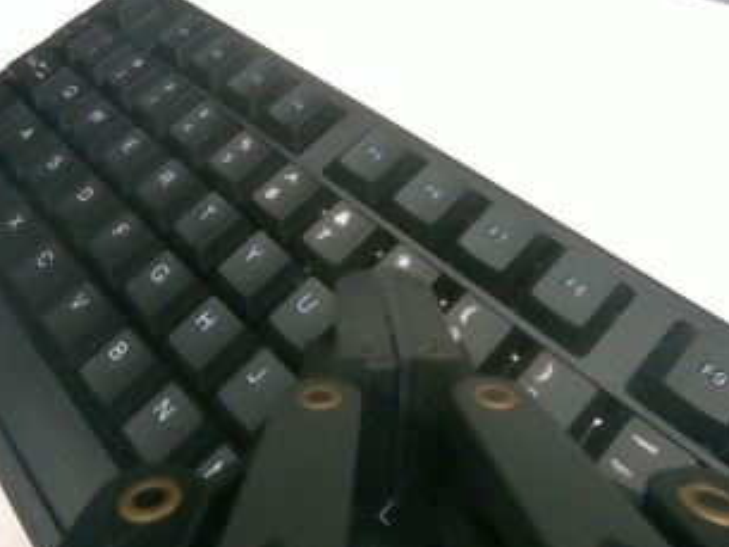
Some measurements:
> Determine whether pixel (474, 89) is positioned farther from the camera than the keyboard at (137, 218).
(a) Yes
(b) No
(a) Yes
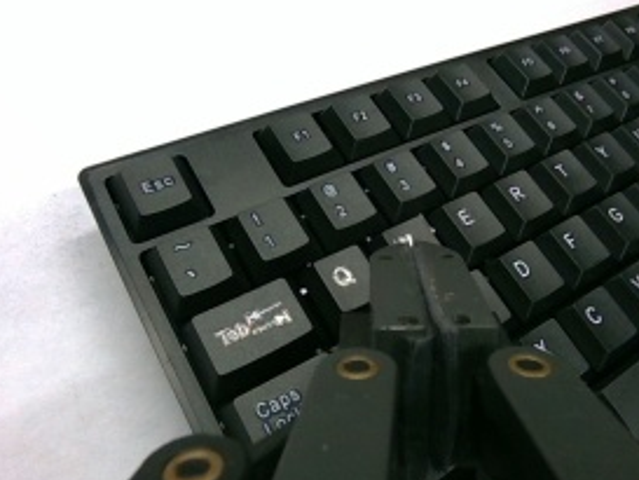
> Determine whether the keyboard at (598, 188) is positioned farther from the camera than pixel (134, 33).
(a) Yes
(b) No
(b) No
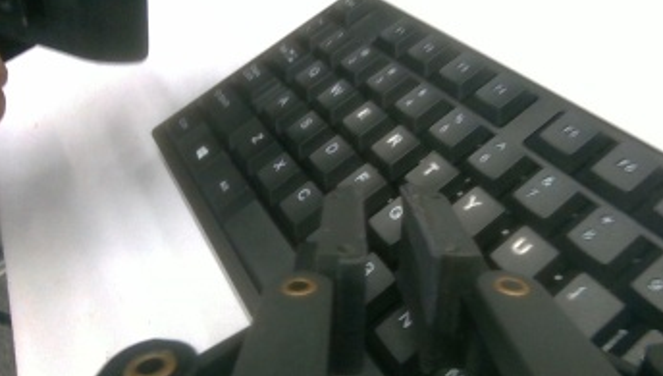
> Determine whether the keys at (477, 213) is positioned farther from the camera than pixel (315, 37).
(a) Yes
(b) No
(b) No
